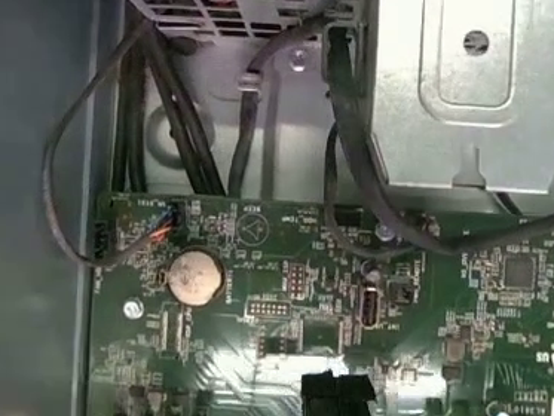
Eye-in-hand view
- spatial distance the point at (82,177) to the point at (245,391) (mm): 102
- the motherboard at (496,302) z-depth (mm): 224
- the point at (323,199) depth estimate (mm): 237
- camera depth of the point at (550,220) (mm): 212
- distance between the motherboard at (496,302) and the point at (323,199) (mm): 78
- the point at (333,354) camera distance (mm): 228
- the point at (82,177) compared to the point at (489,161), nearer: point at (489,161)
